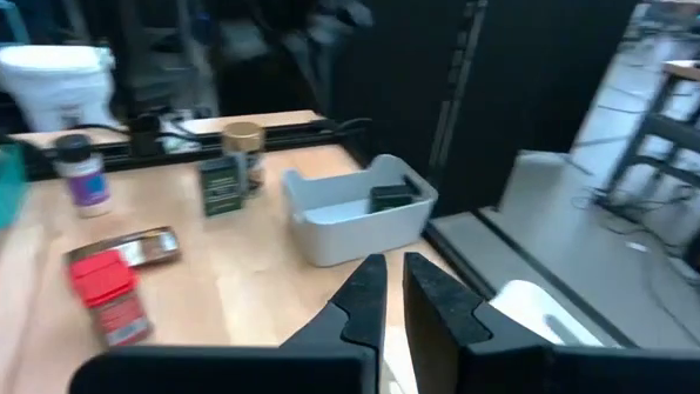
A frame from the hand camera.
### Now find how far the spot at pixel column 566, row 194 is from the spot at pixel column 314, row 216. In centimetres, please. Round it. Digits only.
235

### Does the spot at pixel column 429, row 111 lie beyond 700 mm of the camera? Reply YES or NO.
YES.

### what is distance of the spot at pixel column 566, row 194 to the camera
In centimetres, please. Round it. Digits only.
243

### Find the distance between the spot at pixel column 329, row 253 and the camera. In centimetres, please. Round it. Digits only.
49

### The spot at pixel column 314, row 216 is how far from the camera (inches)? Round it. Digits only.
23

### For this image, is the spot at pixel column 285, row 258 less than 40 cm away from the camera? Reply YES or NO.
NO.

